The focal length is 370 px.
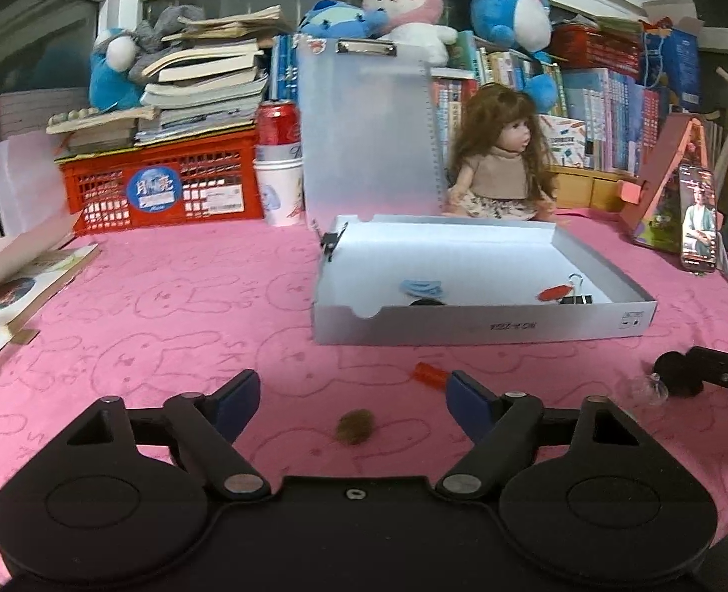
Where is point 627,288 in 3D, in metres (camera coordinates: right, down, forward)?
(0.263, -0.006, 0.304)

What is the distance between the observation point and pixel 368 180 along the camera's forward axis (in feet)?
1.769

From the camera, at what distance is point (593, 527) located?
0.043m

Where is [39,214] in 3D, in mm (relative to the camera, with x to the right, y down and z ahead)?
(-534, -131, 429)

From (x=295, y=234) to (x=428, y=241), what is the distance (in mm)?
180

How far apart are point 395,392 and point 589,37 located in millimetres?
817

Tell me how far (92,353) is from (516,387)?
32.8cm

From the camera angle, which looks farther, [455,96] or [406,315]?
[455,96]

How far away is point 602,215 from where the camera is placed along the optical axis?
62.8 cm

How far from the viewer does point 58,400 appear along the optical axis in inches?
7.67

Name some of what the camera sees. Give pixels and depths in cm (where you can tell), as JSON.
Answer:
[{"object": "black disc", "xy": [425, 302]}, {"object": "clipboard", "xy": [368, 130], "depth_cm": 53.4}, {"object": "shallow white box", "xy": [482, 326], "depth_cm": 26.3}, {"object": "brown ball", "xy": [355, 425], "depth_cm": 19.1}, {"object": "red crate", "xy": [162, 187], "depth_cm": 53.5}, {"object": "book", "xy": [23, 285]}]

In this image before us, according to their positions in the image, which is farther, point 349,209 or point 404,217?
point 349,209

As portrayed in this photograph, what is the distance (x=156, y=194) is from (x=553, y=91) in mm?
737

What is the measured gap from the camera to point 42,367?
222 millimetres

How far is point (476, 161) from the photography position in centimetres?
54.6

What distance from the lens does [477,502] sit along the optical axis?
5.6 centimetres

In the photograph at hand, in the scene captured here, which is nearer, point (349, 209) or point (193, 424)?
point (193, 424)

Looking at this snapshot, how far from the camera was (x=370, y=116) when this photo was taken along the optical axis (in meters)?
0.533
